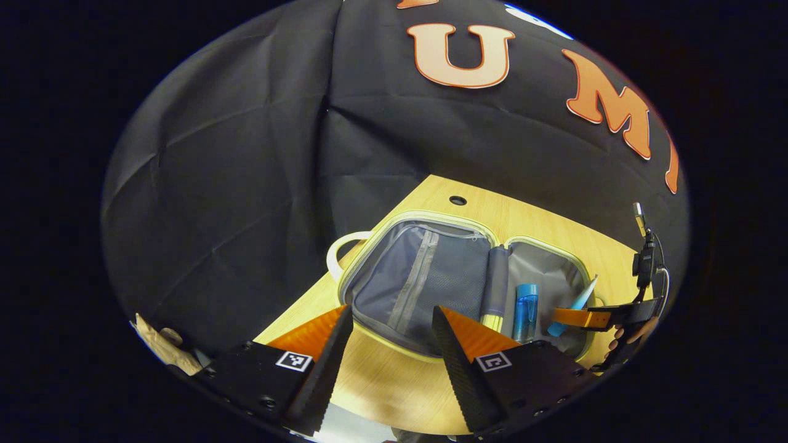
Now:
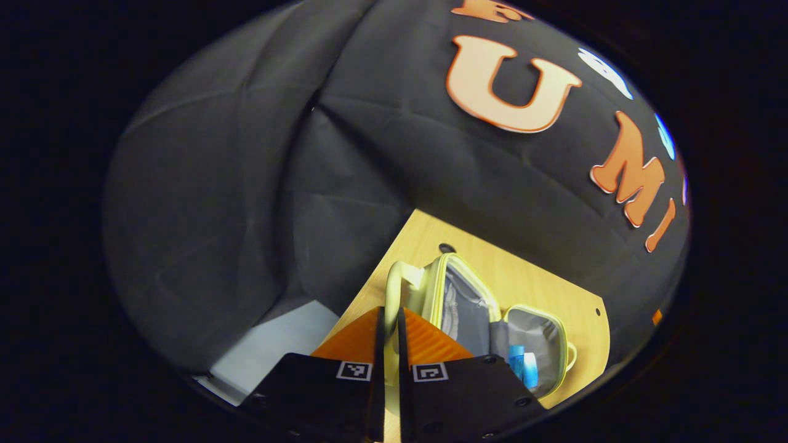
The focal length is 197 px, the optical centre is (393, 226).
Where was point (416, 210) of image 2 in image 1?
[431, 175]
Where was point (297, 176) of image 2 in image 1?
[328, 164]
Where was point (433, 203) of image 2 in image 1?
[443, 166]
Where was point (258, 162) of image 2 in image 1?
[293, 155]
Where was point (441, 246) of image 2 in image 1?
[451, 198]
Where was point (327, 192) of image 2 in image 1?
[354, 172]
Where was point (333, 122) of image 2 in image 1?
[346, 117]
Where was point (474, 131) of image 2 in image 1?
[451, 97]
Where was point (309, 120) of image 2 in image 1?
[327, 119]
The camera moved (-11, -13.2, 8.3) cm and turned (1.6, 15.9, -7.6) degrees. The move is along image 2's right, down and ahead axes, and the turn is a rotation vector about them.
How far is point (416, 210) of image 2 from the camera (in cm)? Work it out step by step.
Same point in image 1: (431, 175)
Lens distortion: too large to triangulate
Estimated depth ≈ 68.2 cm
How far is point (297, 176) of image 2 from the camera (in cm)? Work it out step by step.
Same point in image 1: (328, 164)
Lens distortion: too large to triangulate
Estimated depth ≈ 56.7 cm
